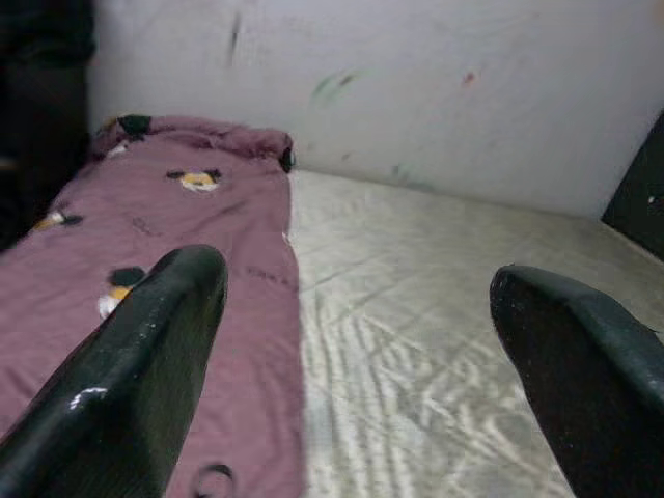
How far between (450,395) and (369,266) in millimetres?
356

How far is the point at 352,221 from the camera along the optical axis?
1.11m

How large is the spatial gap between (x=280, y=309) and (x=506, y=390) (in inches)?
15.20

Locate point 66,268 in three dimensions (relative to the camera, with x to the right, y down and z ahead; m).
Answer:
(-0.429, 0.031, 0.675)

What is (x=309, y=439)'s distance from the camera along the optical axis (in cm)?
52.3

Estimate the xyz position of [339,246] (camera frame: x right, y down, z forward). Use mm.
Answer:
(12, -5, 975)

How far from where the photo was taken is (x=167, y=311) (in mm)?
70

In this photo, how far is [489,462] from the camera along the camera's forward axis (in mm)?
547

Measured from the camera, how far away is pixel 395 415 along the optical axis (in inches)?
22.97

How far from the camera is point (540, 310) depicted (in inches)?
3.28

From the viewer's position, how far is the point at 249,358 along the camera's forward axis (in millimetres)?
572

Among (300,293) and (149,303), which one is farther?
(300,293)

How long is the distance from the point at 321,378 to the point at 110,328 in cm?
57.7

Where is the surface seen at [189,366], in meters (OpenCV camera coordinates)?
(-0.027, 0.022, 0.080)

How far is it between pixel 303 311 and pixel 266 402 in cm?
24.2

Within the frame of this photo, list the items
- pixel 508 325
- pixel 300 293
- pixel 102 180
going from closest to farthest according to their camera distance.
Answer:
1. pixel 508 325
2. pixel 300 293
3. pixel 102 180

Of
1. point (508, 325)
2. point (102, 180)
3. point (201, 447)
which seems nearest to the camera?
point (508, 325)

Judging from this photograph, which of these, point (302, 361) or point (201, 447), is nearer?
point (201, 447)

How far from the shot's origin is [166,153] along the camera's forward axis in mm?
1132

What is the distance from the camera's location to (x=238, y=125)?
126.8 centimetres

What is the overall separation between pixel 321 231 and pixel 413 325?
13.83 inches

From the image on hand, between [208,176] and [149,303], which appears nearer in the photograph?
[149,303]

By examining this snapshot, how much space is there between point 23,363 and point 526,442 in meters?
0.66
